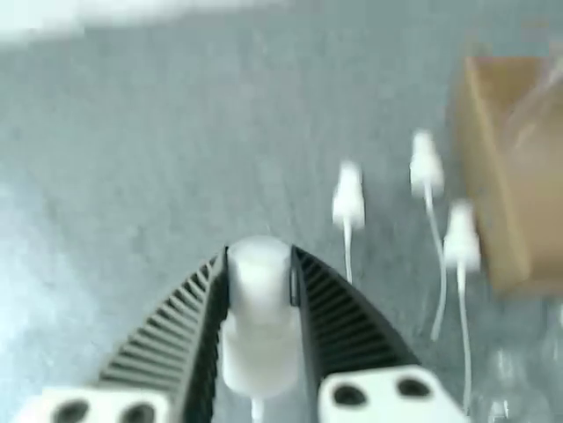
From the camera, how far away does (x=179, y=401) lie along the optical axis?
7.5 centimetres

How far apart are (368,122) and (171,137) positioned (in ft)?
0.532

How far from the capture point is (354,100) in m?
0.328

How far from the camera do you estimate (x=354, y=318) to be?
9.9 centimetres

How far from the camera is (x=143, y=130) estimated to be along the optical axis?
0.341 metres

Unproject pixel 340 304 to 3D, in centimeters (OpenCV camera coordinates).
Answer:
(1.6, 2.4, 10.5)

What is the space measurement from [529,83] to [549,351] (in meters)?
0.197

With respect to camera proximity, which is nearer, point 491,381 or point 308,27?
point 491,381

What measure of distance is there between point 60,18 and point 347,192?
37.8cm

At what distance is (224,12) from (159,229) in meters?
0.245

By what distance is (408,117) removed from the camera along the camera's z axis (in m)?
0.318

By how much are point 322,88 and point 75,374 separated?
0.931ft

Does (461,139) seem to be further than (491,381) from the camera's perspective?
Yes

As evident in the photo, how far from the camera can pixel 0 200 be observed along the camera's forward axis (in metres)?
0.329

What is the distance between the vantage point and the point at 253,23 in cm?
39.2

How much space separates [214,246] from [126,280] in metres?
0.068

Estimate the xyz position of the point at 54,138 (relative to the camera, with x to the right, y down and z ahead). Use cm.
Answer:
(-20.2, -6.8, 35.4)

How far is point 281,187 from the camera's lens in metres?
0.298

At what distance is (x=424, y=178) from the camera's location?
0.289 metres

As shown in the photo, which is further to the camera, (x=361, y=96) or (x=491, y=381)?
(x=361, y=96)

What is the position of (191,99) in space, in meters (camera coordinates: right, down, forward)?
(-0.079, -0.102, 0.351)
